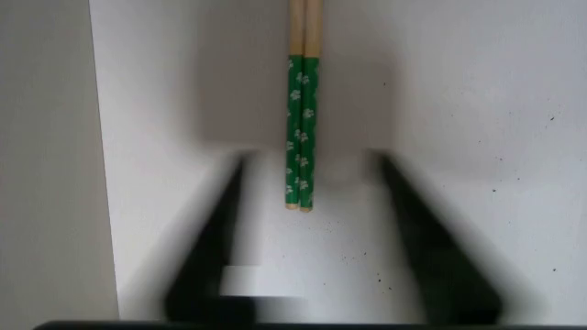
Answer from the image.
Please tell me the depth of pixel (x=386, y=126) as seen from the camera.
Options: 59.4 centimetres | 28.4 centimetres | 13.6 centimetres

13.6 centimetres

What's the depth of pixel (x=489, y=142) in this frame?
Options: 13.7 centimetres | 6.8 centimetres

13.7 centimetres

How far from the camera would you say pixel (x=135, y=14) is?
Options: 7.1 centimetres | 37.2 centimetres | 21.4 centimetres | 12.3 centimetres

12.3 centimetres

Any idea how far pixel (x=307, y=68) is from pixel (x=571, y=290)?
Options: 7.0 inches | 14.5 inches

7.0 inches

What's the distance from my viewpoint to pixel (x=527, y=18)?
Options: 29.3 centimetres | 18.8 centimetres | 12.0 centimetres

12.0 centimetres

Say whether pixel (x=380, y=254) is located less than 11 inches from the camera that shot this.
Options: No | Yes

Yes

